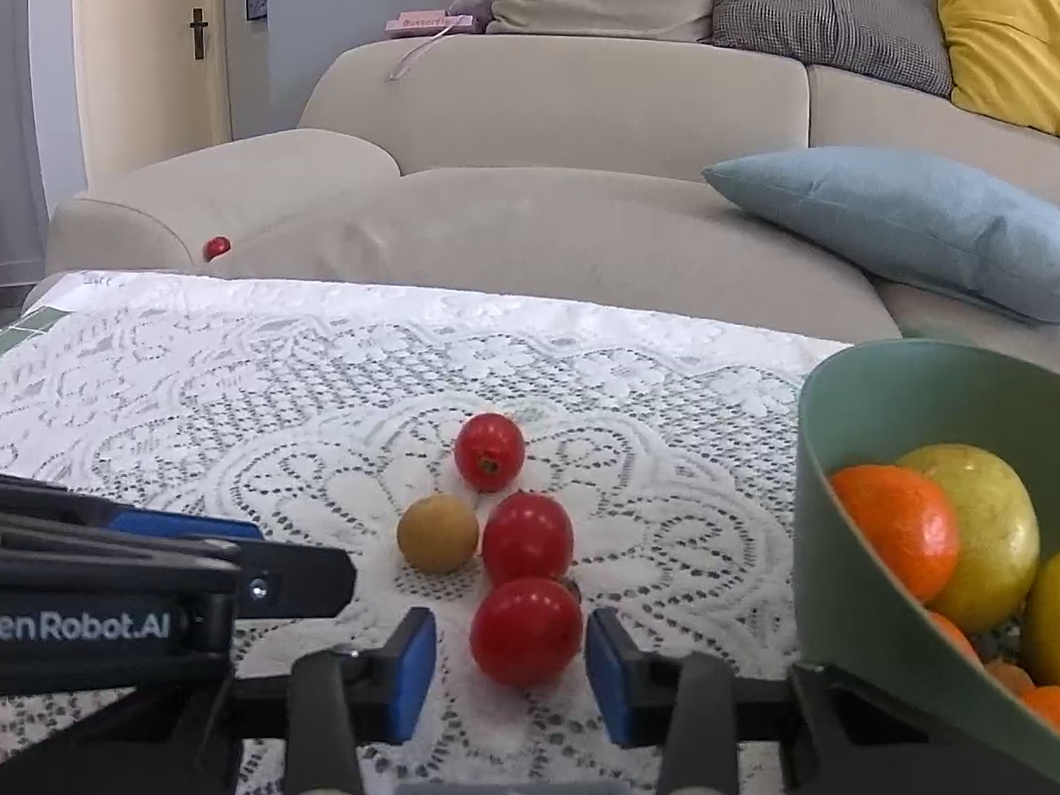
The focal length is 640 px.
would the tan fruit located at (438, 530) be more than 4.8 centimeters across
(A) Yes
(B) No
(B) No
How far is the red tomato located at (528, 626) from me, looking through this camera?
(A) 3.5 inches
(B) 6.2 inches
(B) 6.2 inches
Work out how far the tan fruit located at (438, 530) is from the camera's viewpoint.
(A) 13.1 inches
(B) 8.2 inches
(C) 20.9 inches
(B) 8.2 inches
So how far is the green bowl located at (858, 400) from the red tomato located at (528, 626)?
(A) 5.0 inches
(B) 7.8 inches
(A) 5.0 inches
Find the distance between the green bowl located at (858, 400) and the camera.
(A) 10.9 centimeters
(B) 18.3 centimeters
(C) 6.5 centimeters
(B) 18.3 centimeters
